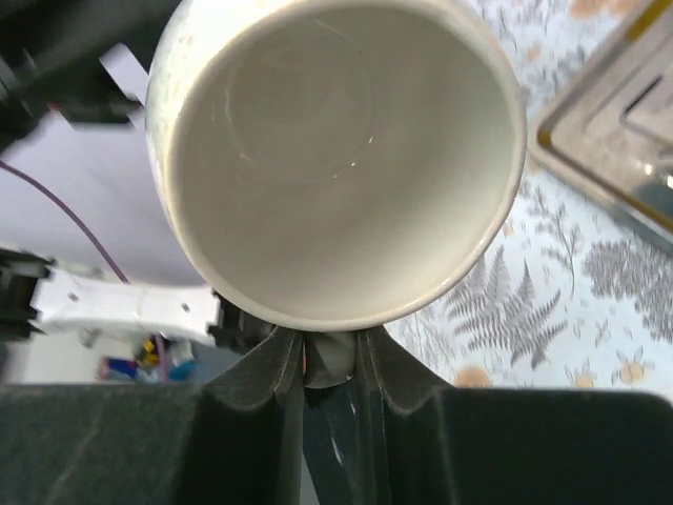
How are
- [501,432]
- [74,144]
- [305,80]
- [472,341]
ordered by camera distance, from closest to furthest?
[501,432]
[305,80]
[472,341]
[74,144]

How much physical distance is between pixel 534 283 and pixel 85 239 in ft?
2.37

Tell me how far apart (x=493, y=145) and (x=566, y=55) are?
16.54 inches

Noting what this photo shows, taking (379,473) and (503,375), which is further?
(503,375)

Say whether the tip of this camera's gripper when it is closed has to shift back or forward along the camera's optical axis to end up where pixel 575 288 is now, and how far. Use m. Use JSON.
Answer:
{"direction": "forward", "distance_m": 0.199}

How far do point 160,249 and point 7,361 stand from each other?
1.826 feet

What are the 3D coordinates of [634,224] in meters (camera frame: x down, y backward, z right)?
(-0.026, -0.324, 0.236)

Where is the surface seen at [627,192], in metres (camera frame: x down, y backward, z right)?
(-0.054, -0.339, 0.241)

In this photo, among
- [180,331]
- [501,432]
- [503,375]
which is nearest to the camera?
[501,432]

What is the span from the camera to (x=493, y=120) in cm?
9.7

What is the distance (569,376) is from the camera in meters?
0.33

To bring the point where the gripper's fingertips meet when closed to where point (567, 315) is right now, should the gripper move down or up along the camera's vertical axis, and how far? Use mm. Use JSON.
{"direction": "down", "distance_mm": 30}

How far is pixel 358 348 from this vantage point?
0.331ft

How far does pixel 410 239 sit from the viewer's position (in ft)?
0.38

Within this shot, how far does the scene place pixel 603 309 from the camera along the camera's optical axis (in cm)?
32.8

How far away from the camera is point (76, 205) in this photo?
68.7cm

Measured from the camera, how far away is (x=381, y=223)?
4.90 inches

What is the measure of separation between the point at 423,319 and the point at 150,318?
30.7cm

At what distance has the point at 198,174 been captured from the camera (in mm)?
93

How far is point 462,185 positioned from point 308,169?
2.13 inches

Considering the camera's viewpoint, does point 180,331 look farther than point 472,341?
Yes

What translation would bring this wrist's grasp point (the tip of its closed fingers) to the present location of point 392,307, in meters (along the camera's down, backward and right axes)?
(-0.006, 0.046, 0.015)

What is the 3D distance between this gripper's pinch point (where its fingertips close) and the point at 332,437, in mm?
404

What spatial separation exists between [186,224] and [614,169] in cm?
38.5

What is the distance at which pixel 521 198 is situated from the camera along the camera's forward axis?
0.41 meters

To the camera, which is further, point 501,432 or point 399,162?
point 399,162

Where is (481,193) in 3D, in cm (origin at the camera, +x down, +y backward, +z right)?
(-1.6, -10.4, 3.6)
